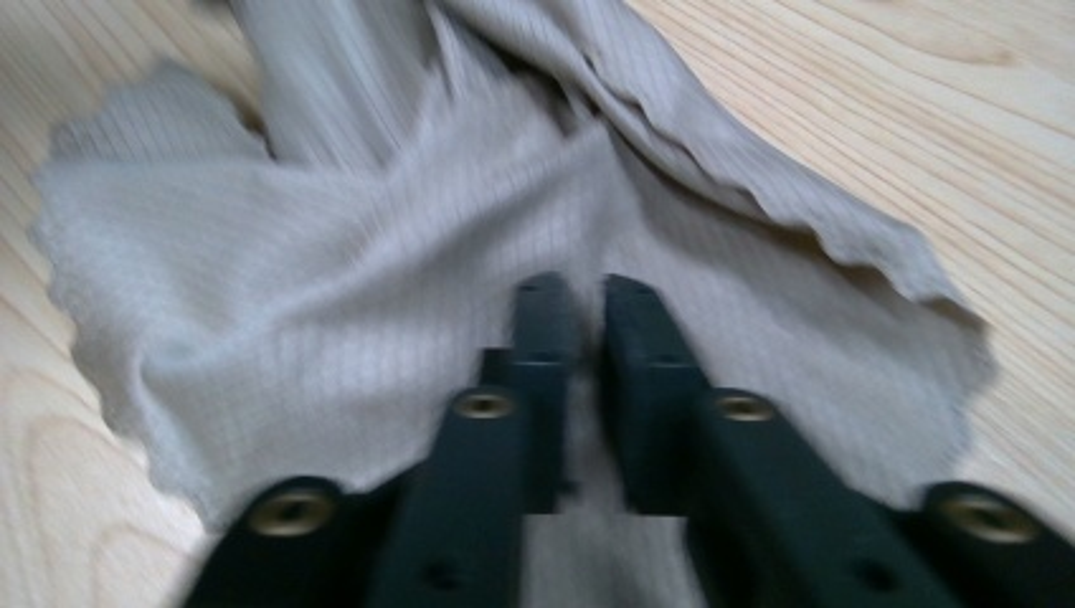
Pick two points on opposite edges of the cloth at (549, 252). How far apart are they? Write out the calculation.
Real span ≈ 17.2 cm
Endpoints: (58, 269), (924, 240)
Apparent span = √((924 − 58)² + (269 − 240)²) = 866 px
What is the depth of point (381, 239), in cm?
11.4
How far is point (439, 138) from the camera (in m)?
0.128
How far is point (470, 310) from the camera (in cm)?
10.7
